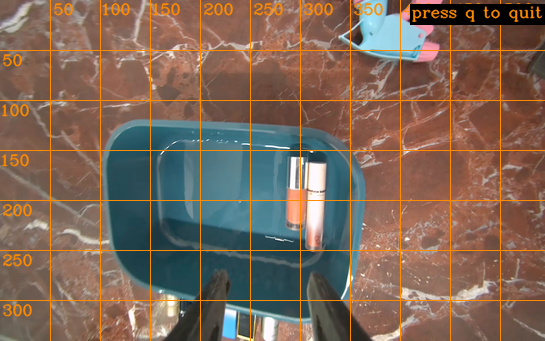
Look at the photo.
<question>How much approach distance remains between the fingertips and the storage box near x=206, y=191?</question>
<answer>14.4 cm</answer>
